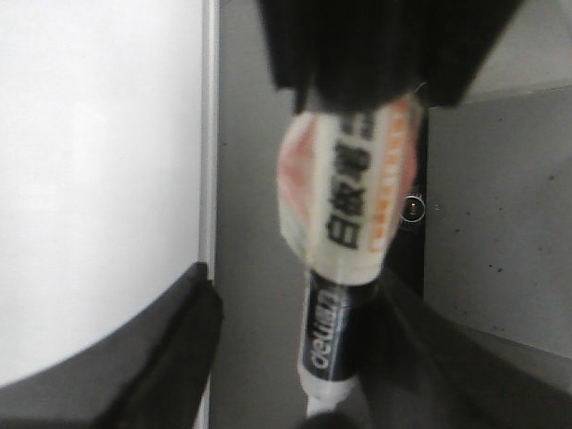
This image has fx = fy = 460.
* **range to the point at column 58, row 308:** 299 mm
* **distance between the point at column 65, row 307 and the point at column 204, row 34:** 237 mm
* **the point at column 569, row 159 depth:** 490 mm
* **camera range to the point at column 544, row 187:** 526 mm
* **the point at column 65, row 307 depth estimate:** 303 mm
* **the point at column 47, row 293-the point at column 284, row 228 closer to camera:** the point at column 284, row 228
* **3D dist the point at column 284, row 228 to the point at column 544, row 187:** 529 mm
